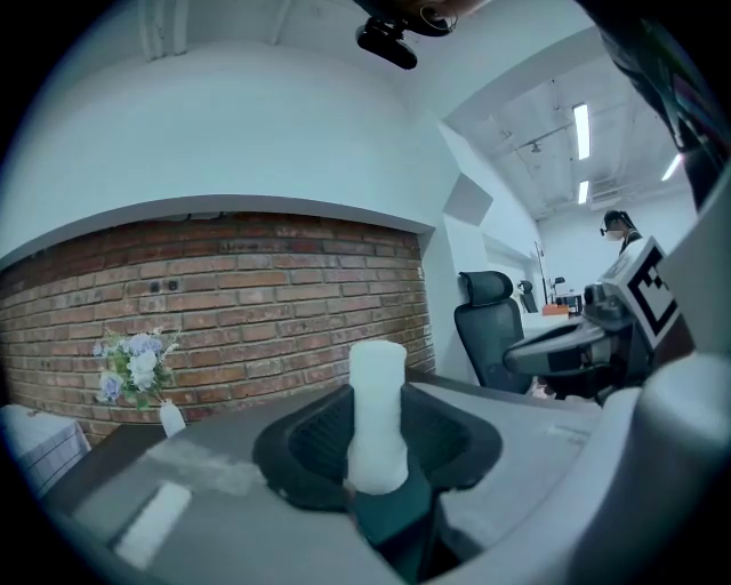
Need depth of the point at (501, 303) from the camera. I need it in millimetres. Roughly is fine. Number only.
704
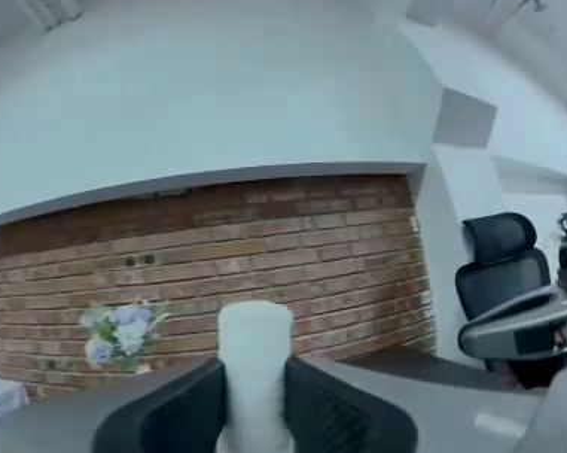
Need depth of the point at (378, 75) from the camera. I need it in millimetres. Roughly is fine. Number only.
888
